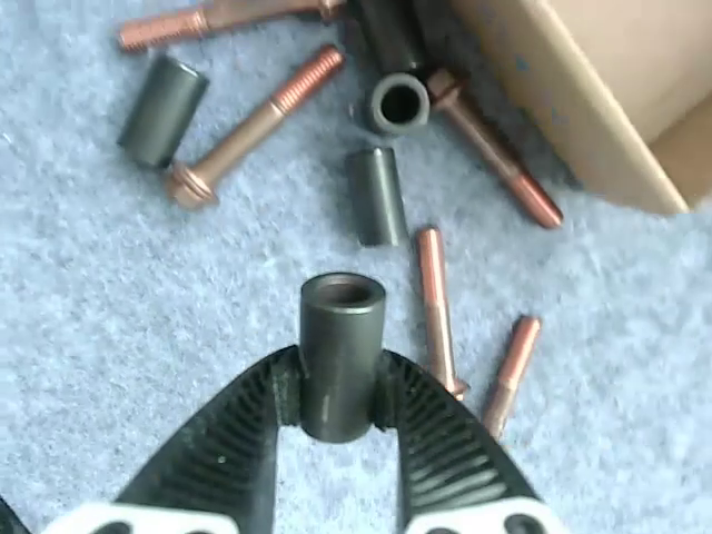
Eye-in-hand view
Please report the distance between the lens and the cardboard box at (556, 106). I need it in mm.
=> 151 millimeters
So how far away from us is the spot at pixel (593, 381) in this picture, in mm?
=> 211 millimeters
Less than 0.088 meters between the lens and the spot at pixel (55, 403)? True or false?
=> False
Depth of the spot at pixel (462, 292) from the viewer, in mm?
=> 198 millimeters
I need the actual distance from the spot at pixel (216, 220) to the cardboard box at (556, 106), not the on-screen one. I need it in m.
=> 0.121 meters
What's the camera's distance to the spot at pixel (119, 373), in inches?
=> 7.7 inches
